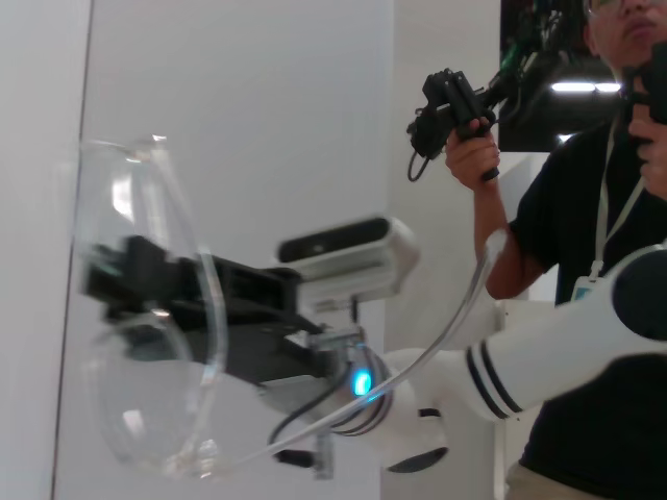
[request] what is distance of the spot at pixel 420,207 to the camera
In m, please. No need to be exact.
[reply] About 1.73 metres.
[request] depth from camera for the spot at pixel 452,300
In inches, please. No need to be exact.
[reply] About 67 inches.
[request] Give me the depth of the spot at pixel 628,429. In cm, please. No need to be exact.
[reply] About 90 centimetres.
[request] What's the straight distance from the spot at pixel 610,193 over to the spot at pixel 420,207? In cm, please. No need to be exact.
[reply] About 82 centimetres.
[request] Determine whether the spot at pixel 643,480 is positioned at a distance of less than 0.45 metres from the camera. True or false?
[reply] False.
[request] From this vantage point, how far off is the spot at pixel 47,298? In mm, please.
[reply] About 754 millimetres.
